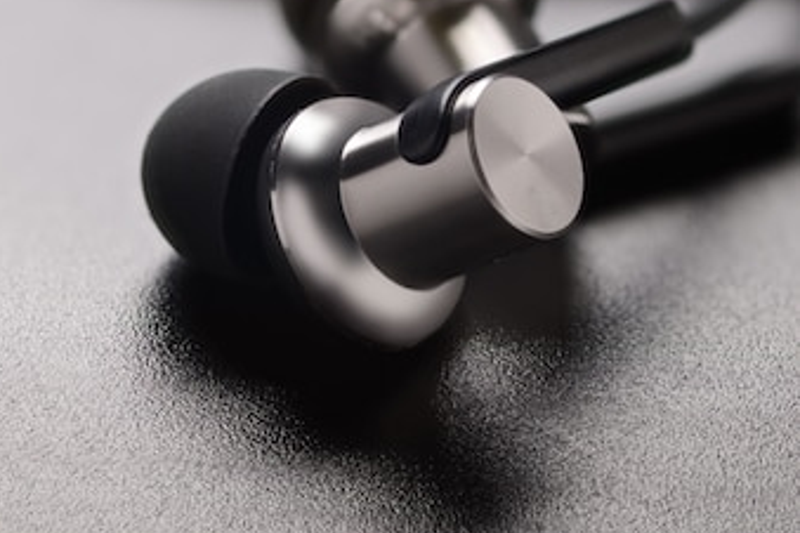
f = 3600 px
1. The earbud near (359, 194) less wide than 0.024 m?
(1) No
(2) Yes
2
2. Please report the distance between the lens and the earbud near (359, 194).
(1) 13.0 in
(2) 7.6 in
2
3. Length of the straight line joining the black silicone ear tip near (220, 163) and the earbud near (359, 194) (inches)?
0.3 in
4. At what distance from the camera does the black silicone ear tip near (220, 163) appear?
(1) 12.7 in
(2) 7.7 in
2
